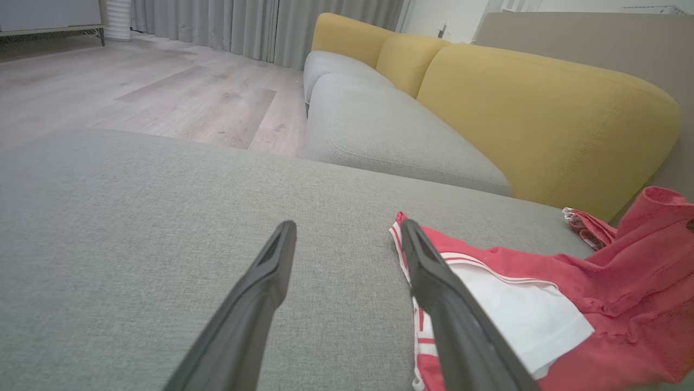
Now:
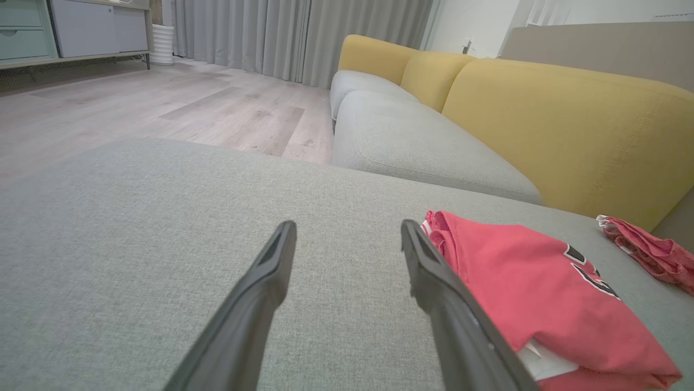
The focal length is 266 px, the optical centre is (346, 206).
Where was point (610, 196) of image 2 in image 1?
[575, 186]
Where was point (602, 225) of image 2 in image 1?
[567, 217]
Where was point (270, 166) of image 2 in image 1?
[229, 161]
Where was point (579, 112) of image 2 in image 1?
[549, 103]
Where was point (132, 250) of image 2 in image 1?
[58, 271]
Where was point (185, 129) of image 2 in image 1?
[145, 113]
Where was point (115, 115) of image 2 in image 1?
[65, 97]
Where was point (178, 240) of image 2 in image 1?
[114, 257]
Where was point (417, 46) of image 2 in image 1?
[393, 28]
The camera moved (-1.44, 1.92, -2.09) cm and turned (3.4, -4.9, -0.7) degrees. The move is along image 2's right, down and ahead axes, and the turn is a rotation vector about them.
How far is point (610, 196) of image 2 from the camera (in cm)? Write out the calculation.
In image 1: (575, 186)
Lens distortion: too large to triangulate
Estimated depth ≈ 64.5 cm
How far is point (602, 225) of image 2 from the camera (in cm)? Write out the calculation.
In image 1: (567, 217)
Lens distortion: too large to triangulate
Estimated depth ≈ 44.9 cm
